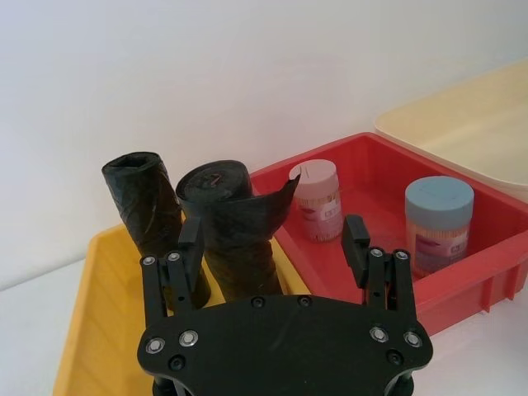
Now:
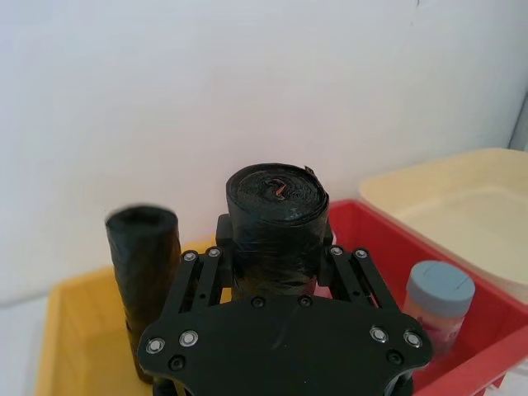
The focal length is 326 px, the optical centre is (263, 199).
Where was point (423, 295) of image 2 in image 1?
[417, 210]
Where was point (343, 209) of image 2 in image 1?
[357, 142]
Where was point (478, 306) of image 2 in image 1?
[488, 218]
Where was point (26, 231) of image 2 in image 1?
[66, 195]
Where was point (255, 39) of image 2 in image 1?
out of view
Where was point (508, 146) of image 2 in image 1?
out of view
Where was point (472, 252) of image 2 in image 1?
[513, 174]
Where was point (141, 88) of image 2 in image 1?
[133, 50]
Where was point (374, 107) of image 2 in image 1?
[384, 30]
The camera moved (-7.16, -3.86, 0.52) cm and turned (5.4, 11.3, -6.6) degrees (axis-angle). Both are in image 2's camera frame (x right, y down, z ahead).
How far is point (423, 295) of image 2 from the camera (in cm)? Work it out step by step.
Match in image 1: (417, 210)
Lens distortion: small
With the camera's turn undone = (417, 210) rotated by (-5.4, -11.3, 6.6) degrees = (342, 252)
Parallax in x = 342 - 423 = -81 px
Pixels from centre = 342 - 263 = 79 px
Depth = (focal length * move right - pixels from centre * move ahead) / parallax = (326 * (-7.16) - 79 * 0.52) / (-81) = (-2334.16 - 41.08) / (-81) = -2375.24 / (-81) = 29.3 cm
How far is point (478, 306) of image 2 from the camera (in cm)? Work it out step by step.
Match in image 1: (488, 218)
Lens distortion: small
With the camera's turn undone = (488, 218) rotated by (-5.4, -11.3, 6.6) degrees = (401, 266)
Parallax in x = 401 - 478 = -77 px
Pixels from centre = 401 - 263 = 138 px
Depth = (focal length * move right - pixels from centre * move ahead) / parallax = (326 * (-7.16) - 138 * 0.52) / (-77) = (-2334.16 - 71.76) / (-77) = -2405.92 / (-77) = 31.2 cm
